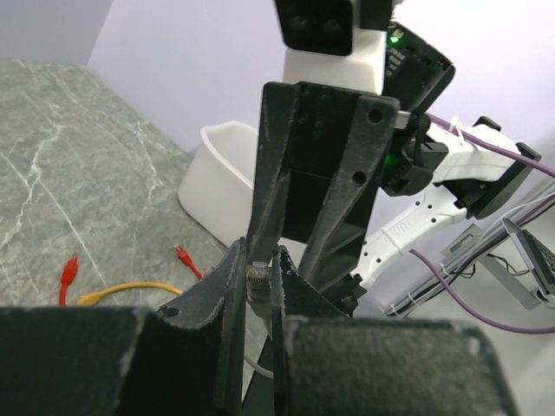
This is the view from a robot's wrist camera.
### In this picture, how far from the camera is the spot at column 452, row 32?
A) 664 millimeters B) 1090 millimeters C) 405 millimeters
A) 664 millimeters

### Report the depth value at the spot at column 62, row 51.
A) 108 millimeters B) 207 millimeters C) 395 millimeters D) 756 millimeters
D) 756 millimeters

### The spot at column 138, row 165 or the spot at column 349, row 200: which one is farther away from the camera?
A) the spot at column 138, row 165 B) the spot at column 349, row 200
A) the spot at column 138, row 165

